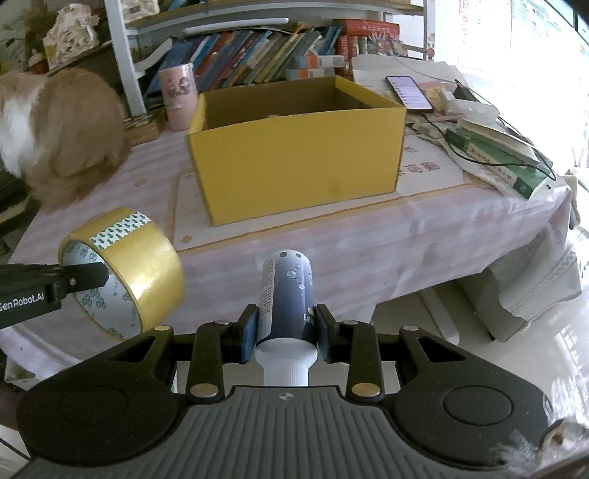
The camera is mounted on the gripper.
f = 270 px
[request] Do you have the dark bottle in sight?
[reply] Yes
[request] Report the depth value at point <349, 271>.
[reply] It's roughly 334 mm from the lens.
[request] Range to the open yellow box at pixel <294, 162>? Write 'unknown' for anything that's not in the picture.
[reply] Somewhere near 278 mm.
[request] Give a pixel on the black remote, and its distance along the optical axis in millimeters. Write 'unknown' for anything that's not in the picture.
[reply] unknown
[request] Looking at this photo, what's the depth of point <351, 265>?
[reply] 327 mm or so.
